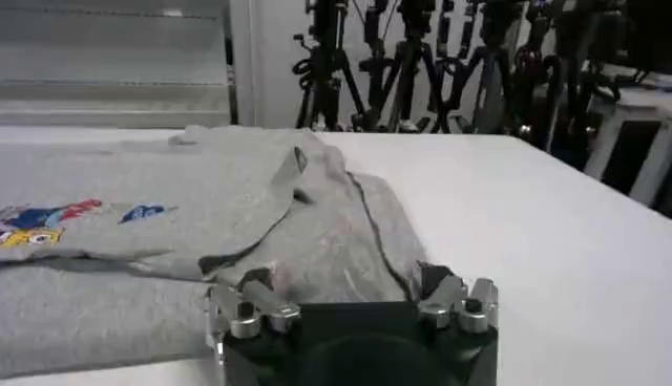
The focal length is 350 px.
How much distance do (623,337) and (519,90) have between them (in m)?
1.05

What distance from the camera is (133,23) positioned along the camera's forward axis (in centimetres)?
108.0

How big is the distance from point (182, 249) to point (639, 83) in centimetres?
181.7

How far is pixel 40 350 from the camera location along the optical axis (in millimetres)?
168

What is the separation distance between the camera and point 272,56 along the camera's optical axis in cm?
128.6

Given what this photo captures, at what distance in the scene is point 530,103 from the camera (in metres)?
1.12

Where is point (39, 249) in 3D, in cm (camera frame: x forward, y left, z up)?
(23.4, 20.5, -3.4)

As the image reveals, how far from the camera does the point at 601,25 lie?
1.06m

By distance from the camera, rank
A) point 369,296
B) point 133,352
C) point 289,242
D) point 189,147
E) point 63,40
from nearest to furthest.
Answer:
point 133,352
point 369,296
point 289,242
point 189,147
point 63,40

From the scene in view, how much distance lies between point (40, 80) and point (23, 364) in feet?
4.34

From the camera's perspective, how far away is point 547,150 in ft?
3.74

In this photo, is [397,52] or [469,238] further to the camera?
[397,52]

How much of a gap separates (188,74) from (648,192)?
1.46 metres

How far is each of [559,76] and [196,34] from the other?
3.882 ft

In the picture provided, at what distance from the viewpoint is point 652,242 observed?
292 millimetres

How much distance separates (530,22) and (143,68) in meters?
1.20

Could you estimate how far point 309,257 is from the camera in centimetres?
24.1

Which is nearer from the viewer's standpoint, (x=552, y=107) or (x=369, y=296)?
(x=369, y=296)

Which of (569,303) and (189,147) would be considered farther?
(189,147)

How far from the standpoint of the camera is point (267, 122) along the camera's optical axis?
137.4 centimetres

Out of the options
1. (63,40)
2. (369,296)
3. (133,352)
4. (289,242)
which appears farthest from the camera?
(63,40)

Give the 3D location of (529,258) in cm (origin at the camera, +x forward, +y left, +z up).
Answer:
(26.3, -14.4, -4.5)

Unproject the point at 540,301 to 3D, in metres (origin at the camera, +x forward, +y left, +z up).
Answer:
(0.221, -0.128, -0.065)
